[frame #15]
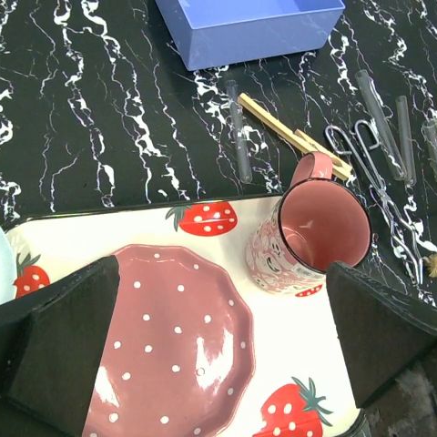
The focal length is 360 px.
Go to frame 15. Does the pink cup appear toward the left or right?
right

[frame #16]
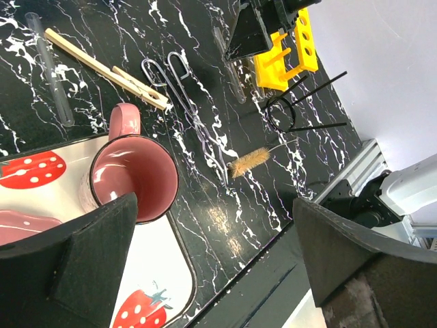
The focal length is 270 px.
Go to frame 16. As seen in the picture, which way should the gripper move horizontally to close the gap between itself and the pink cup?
left

